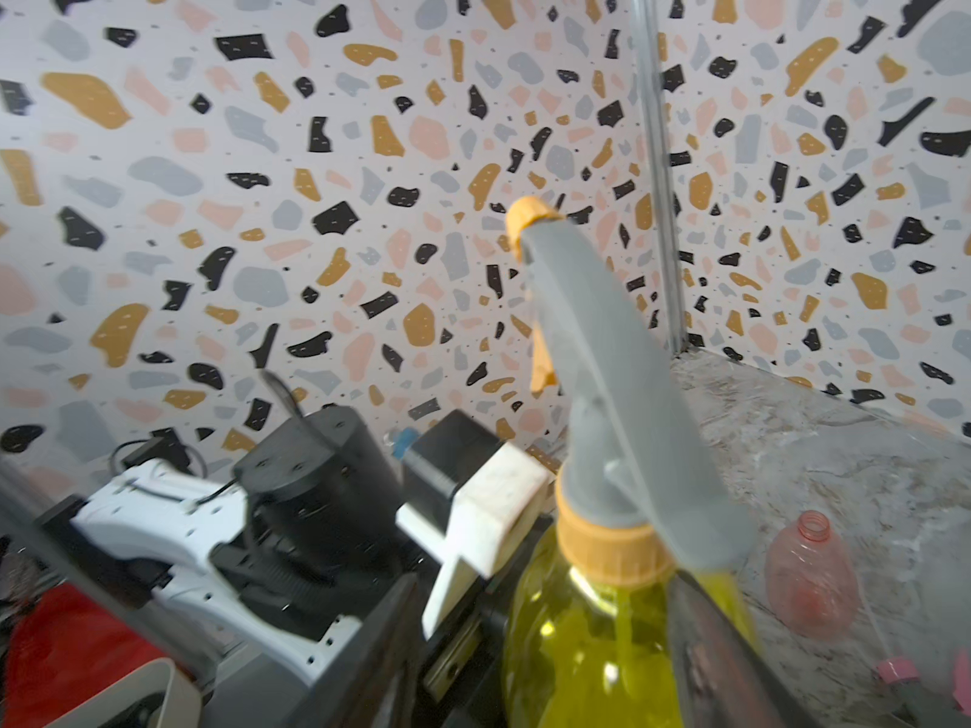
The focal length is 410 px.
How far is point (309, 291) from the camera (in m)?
0.574
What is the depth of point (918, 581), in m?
0.457
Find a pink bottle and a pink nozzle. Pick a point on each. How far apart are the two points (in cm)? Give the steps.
Pink bottle: pixel (809, 580), depth ≈ 42.1 cm
Pink nozzle: pixel (897, 670), depth ≈ 38.6 cm
Difference across the image ≈ 8.8 cm
Depth difference = 42.1 - 38.6 = 3.5 cm
Straight-line distance = √(difference across the image² + depth difference²) = √(8.8² + 3.5²) = 9.5 cm
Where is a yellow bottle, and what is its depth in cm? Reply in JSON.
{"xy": [588, 650], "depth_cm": 10.3}
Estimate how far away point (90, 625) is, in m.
0.567
